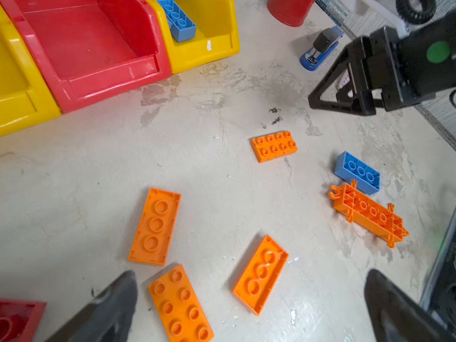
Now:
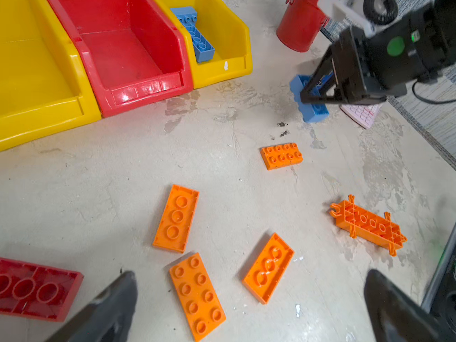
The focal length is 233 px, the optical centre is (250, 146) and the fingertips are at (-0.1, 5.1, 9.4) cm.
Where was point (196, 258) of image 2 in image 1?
[179, 271]
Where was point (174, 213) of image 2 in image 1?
[152, 221]
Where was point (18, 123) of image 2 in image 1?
out of view
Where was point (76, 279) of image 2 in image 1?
[35, 309]
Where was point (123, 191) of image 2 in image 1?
[92, 198]
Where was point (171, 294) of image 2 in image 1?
[152, 313]
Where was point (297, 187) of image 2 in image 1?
[292, 180]
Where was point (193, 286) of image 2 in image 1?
[175, 303]
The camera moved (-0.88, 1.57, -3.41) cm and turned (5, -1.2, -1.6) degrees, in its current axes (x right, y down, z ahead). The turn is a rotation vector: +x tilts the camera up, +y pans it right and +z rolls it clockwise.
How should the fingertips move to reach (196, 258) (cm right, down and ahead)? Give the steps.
Same point in image 1: (179, 271)
Lens distortion: small
With the camera's turn undone = (179, 271) rotated by (-5, 1.2, 1.6) degrees = (177, 295)
Parallax in y = 295 - 258 = 37 px
Pixels from centre = 295 - 146 = 149 px
Depth = (focal length * move down - pixels from centre * move ahead) / parallax = (233 * 1.57 - 149 * (-3.41)) / 37 = (365.81 - (-508.09)) / 37 = 873.9 / 37 = 23.6 cm
Right of the camera: about -5.5 cm
Down from the camera: about 10.6 cm
Offset = (right, down, depth) - fingertips = (-5.5, 10.6, 23.6) - (-0.1, 5.1, 9.4) = (-5.4, 5.5, 14.2) cm
Between the fingers? no
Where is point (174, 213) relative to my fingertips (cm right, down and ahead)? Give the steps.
Same point in image 1: (152, 221)
Lens distortion: small
With the camera's turn undone = (152, 221) rotated by (-5, 1.2, 1.6) degrees = (152, 241)
Parallax in y = 241 - 213 = 28 px
Pixels from centre = 241 - 146 = 95 px
Depth = (focal length * move down - pixels from centre * move ahead) / parallax = (233 * 1.57 - 95 * (-3.41)) / 28 = (365.81 - (-323.95)) / 28 = 689.76 / 28 = 24.6 cm
Right of the camera: about -8.0 cm
Down from the camera: about 6.6 cm
Offset = (right, down, depth) - fingertips = (-8.0, 6.6, 24.6) - (-0.1, 5.1, 9.4) = (-7.9, 1.5, 15.2) cm
Between the fingers? no
